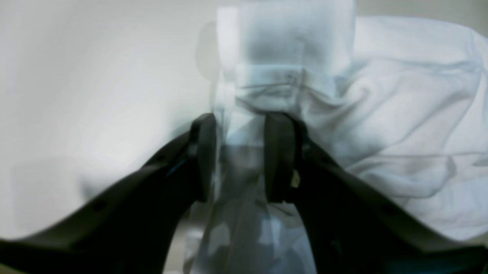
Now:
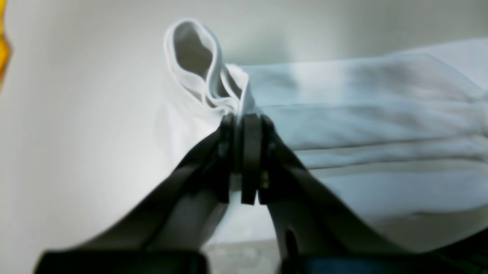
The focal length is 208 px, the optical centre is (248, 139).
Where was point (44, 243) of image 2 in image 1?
out of view
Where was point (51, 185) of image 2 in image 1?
out of view
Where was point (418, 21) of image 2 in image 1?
out of view
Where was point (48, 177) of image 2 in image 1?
out of view
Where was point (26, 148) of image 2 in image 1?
out of view
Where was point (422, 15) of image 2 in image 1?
out of view
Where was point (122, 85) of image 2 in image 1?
out of view
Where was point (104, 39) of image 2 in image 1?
out of view
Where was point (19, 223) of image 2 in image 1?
out of view
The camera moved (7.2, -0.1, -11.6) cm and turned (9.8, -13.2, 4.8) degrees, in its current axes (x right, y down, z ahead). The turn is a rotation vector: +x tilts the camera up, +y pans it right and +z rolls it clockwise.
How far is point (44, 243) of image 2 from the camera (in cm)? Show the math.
Match in image 1: out of view, so can't triangulate
Depth ≈ 20.4 cm
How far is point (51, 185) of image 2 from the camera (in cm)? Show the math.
Match in image 1: out of view, so can't triangulate
Depth ≈ 20.8 cm
